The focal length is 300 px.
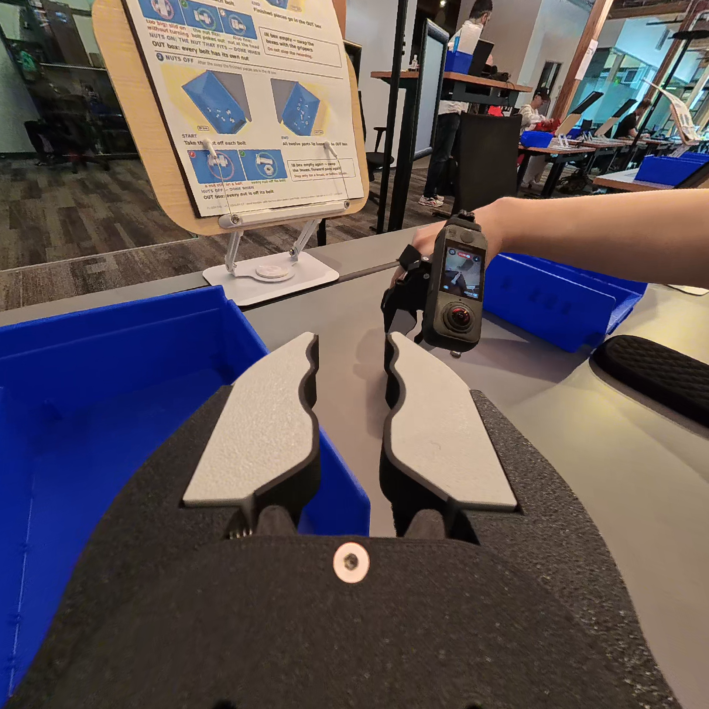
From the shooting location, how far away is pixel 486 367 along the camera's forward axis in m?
0.417

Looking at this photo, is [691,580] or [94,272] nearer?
[691,580]

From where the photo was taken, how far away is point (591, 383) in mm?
408

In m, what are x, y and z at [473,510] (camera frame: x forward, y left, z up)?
(0.062, -0.025, -0.032)

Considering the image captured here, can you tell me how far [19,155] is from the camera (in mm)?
4408

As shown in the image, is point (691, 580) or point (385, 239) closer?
point (691, 580)

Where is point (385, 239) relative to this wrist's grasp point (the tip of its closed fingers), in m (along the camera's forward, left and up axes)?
(0.649, -0.083, 0.300)

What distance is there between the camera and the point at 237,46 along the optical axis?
0.365 meters

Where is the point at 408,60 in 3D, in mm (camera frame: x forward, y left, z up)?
(4397, -794, 4353)

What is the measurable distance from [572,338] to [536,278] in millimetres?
104

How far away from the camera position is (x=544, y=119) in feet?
13.111

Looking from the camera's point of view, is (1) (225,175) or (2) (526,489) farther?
(1) (225,175)

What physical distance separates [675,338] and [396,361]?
26.51 inches

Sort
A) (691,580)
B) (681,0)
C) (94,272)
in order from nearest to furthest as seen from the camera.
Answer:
(691,580)
(94,272)
(681,0)

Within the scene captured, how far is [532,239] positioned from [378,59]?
19.833ft

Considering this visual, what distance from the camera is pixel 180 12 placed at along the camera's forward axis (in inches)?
12.90

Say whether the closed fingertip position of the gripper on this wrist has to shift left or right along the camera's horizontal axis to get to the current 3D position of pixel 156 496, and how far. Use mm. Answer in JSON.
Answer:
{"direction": "left", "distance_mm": 41}

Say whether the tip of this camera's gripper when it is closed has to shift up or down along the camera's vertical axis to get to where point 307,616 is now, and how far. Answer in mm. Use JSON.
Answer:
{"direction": "down", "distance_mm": 46}

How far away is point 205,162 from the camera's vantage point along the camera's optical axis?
371 mm

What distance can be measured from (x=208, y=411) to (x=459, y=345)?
20.2cm

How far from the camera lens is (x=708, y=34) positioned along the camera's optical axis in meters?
3.519

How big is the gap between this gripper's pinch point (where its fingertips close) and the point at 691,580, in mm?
339

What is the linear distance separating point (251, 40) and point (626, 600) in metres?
0.570

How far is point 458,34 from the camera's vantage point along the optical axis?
6.200 feet

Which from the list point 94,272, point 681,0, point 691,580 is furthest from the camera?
point 681,0

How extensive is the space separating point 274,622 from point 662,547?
367 mm

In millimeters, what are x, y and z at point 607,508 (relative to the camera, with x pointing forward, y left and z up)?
(275, -234, -142)
